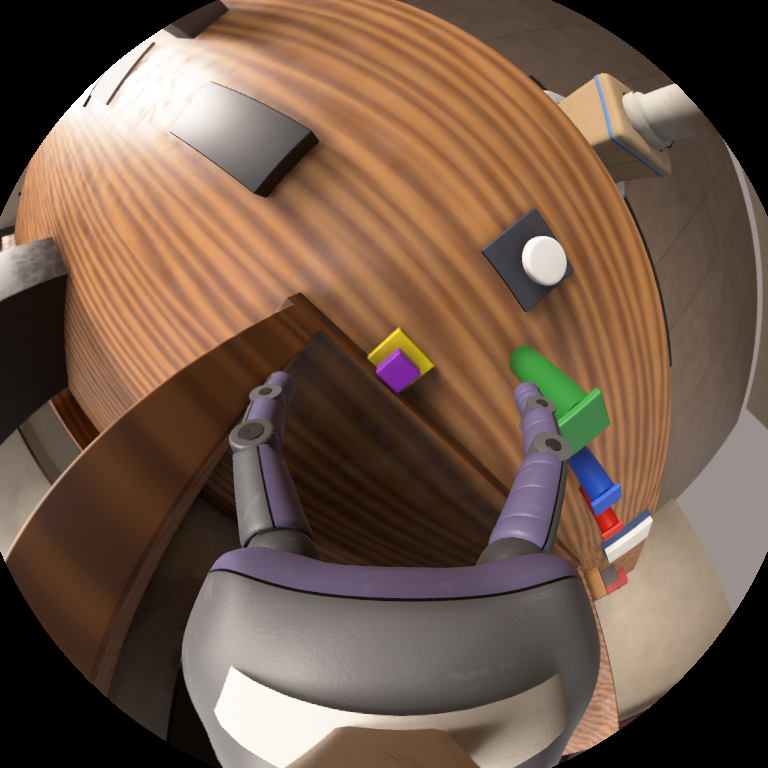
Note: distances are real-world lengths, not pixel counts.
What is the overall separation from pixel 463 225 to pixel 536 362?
0.167 meters

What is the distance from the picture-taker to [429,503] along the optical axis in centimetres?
36.5

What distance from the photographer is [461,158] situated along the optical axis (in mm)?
184

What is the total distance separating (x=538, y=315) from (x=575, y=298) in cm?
6.3

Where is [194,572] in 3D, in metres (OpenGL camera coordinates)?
(-0.374, -0.372, -0.297)

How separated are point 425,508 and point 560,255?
0.395m

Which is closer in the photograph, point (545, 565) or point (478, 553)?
point (545, 565)

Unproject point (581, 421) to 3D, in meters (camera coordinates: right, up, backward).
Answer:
(0.163, -0.031, -0.162)

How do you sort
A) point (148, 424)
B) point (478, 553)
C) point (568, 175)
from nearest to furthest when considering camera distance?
1. point (148, 424)
2. point (568, 175)
3. point (478, 553)

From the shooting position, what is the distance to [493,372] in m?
0.299

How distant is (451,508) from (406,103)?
0.564m

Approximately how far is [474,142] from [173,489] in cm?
36.2

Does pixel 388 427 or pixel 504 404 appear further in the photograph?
pixel 504 404

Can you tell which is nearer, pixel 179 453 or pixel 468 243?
pixel 179 453

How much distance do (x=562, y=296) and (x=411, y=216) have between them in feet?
0.672

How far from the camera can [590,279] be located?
229 millimetres

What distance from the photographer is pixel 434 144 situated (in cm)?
17.8

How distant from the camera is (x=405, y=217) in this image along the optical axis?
22.2cm

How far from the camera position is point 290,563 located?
0.039 m

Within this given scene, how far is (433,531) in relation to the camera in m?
0.409

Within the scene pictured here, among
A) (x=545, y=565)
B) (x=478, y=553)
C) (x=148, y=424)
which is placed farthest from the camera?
(x=478, y=553)

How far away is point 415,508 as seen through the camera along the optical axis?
1.222 ft

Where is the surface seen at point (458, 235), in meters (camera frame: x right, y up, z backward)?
(0.079, 0.157, -0.227)
